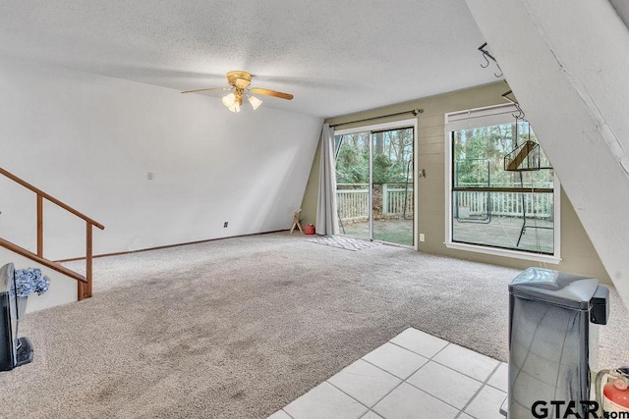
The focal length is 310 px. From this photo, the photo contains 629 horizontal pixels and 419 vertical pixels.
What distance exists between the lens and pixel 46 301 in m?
2.87

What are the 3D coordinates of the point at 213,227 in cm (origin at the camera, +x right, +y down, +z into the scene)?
(-193, 34, 600)

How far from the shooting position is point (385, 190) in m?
5.83

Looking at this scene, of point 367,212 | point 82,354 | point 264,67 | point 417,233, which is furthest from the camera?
point 367,212

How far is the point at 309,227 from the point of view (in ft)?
21.7

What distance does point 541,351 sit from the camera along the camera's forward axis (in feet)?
4.29

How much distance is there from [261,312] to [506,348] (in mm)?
1889

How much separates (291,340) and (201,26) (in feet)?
8.46

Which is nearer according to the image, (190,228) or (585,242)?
(585,242)

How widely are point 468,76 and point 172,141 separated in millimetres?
4051

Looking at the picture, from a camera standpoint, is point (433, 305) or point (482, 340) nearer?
point (482, 340)

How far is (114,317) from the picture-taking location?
2.68 m

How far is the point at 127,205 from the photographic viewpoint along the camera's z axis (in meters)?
4.64

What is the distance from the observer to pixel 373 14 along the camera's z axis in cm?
238

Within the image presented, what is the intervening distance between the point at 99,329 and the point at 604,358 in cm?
362

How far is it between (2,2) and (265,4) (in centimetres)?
185

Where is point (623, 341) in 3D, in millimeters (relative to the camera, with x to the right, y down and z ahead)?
(2209, 948, 2240)

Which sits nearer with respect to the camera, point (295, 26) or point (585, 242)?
point (295, 26)

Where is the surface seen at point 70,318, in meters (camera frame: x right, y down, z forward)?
(-2.07, 0.92, 2.65)

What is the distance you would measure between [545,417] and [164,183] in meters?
5.01

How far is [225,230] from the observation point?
622cm

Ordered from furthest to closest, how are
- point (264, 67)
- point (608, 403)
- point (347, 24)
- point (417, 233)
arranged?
point (417, 233), point (264, 67), point (347, 24), point (608, 403)

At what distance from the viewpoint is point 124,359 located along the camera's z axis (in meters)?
2.05
